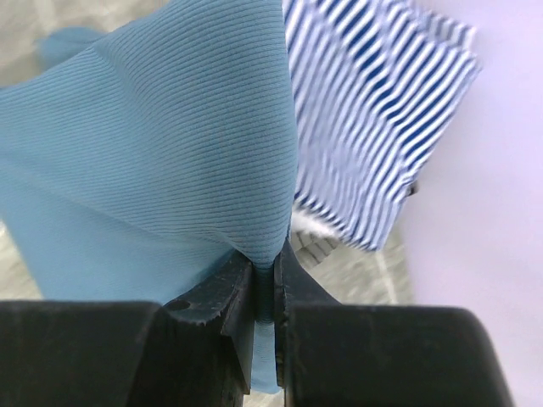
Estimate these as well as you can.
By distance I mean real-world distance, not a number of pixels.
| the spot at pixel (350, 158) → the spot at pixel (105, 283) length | 19.0 cm |
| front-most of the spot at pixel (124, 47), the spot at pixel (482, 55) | The spot at pixel (124, 47) |
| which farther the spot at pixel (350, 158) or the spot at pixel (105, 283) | The spot at pixel (350, 158) |
